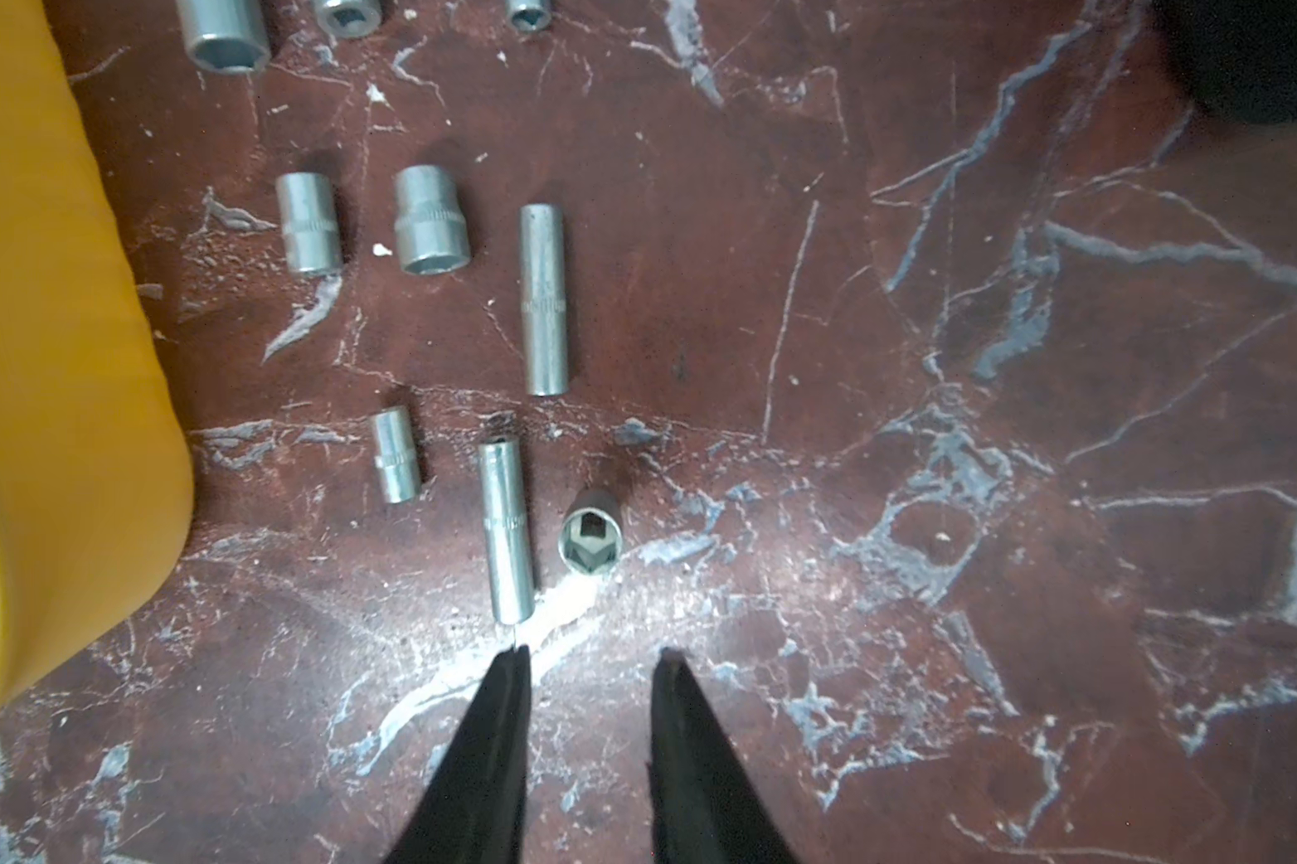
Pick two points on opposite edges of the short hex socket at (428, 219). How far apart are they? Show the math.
Physical size ≈ 1.7 cm
Edge pixels: (394, 225), (461, 214)
Size in pixels = √((461 - 394)² + (225 - 214)²) = 68 px
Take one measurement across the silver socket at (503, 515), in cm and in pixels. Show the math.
Physical size ≈ 4.8 cm
Edge pixels: (496, 441), (515, 624)
Size in pixels = √((515 - 496)² + (624 - 441)²) = 184 px
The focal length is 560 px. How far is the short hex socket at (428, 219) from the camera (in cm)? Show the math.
Distance from the camera = focal length · physical size / size in pixels = 560 · 1.7 / 68 = 14.0 cm
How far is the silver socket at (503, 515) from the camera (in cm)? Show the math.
Distance from the camera = focal length · physical size / size in pixels = 560 · 4.8 / 184 = 14.6 cm
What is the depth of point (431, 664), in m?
0.17
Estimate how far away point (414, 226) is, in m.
0.14
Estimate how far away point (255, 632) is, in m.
0.17
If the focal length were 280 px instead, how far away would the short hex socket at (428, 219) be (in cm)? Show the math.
Distance from the camera = focal length · physical size / size in pixels = 280 · 1.7 / 68 = 7.0 cm
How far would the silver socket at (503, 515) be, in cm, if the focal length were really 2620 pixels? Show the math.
Distance from the camera = focal length · physical size / size in pixels = 2620 · 4.8 / 184 = 68.3 cm
